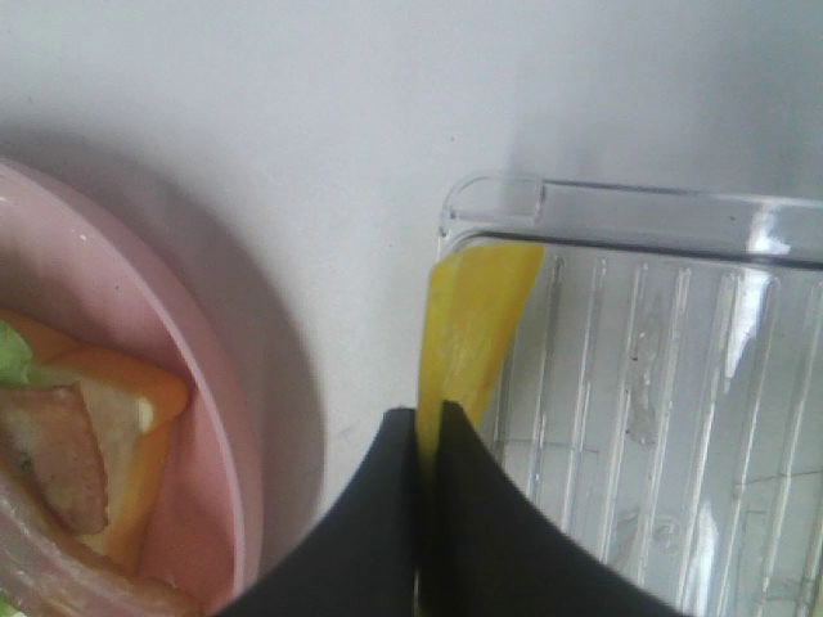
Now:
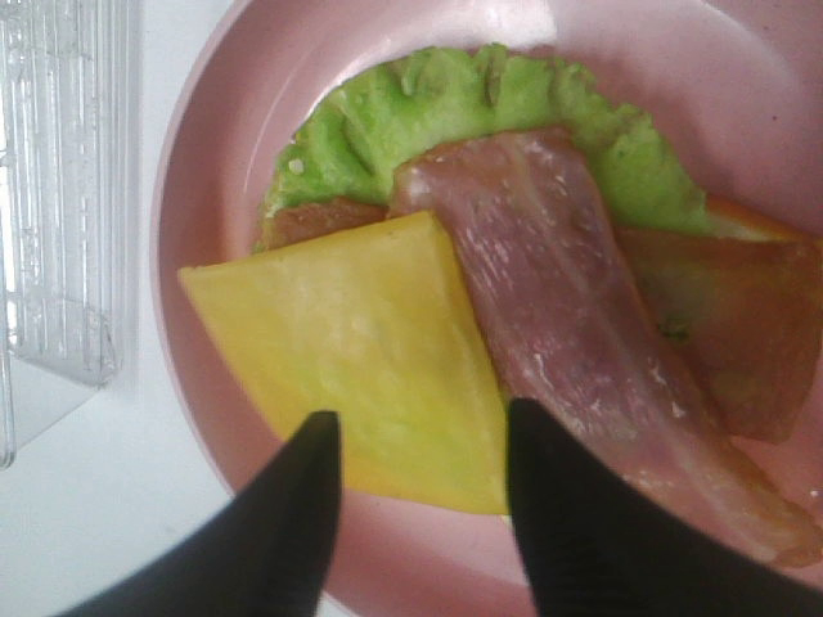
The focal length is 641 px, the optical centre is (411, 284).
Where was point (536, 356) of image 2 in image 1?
out of view
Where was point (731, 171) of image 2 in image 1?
[106, 326]
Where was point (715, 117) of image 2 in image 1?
[84, 289]
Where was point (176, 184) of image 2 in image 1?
out of view
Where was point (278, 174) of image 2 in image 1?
out of view
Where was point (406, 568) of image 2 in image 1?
out of view
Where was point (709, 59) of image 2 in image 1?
[67, 250]
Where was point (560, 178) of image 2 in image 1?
out of view
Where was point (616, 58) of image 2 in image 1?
[12, 253]
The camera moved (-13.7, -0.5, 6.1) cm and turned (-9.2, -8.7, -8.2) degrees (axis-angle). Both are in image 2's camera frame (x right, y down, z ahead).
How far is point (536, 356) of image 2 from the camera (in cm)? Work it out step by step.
In image 1: out of view, so can't triangulate
Depth ≈ 14.7 cm
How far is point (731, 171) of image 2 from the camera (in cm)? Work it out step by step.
In image 1: (106, 326)
Lens distortion: small
Without the rotation = (106, 326) rotated by (9.2, 8.7, 8.2) degrees = (221, 188)
Shift in x = 221 − 731 = -510 px
Pixels from centre = 221 − 411 = -190 px
Depth = (focal length × move right − pixels from centre × move ahead) ÷ shift = (641 × (-13.7) − (-190) × 6.1) ÷ (-510) = (-8781.7 − (-1159)) ÷ (-510) = -7622.7 ÷ (-510) = 14.9 cm
